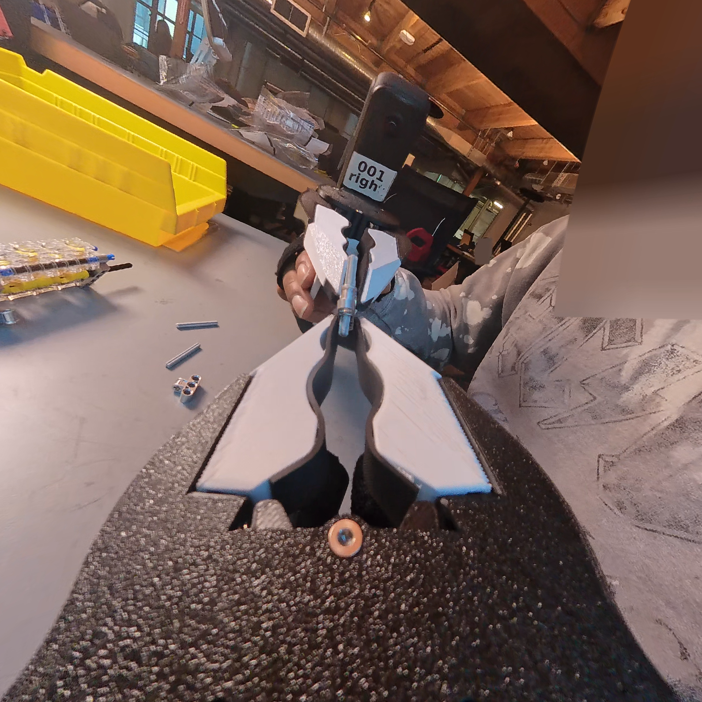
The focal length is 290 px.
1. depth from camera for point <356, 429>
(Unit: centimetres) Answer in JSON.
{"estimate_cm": 27.4}
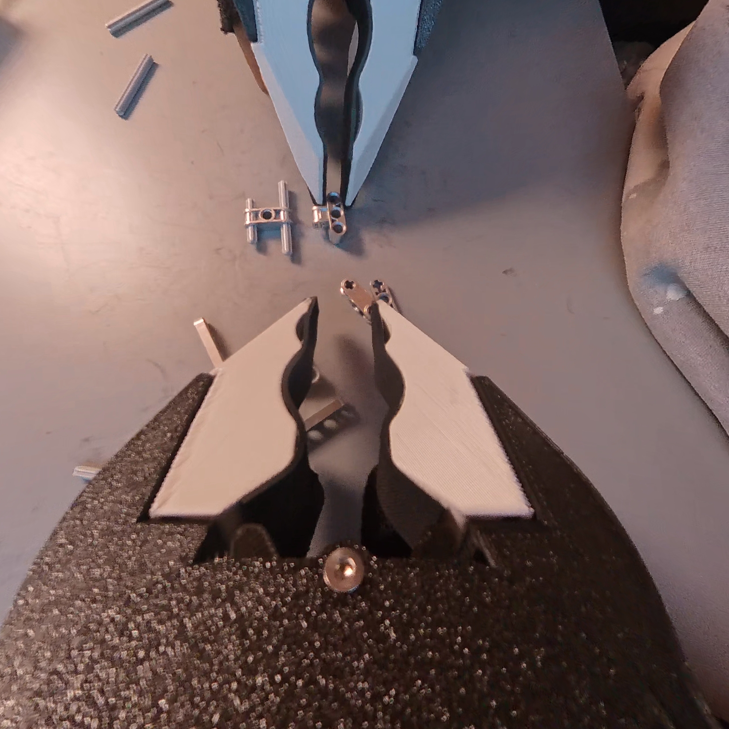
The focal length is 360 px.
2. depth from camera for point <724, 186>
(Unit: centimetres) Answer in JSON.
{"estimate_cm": 14.5}
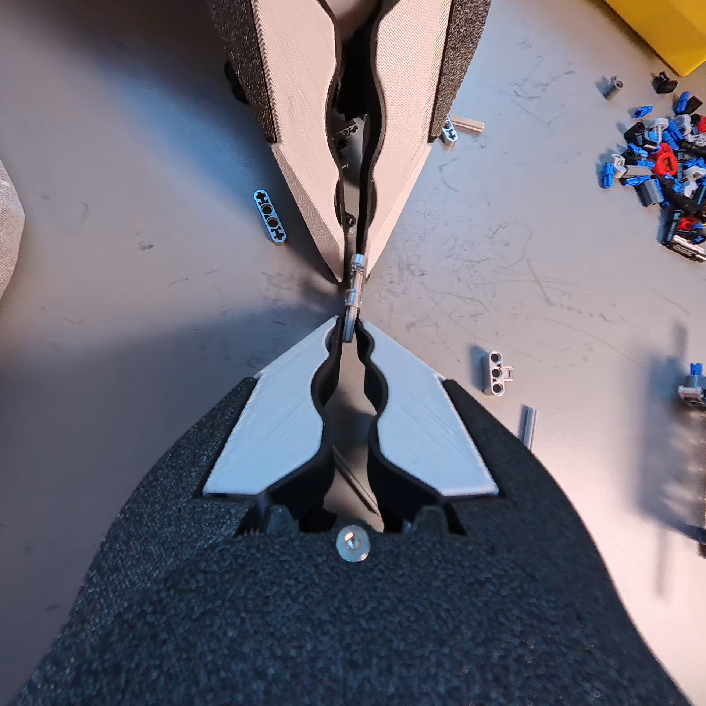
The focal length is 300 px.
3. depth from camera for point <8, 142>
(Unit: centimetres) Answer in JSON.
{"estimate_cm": 14.5}
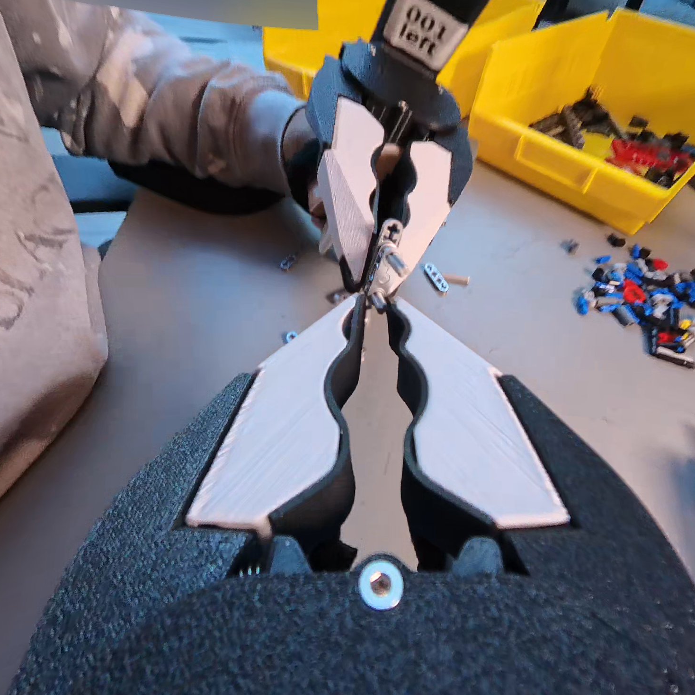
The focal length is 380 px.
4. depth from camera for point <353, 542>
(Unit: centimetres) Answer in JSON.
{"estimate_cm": 19.0}
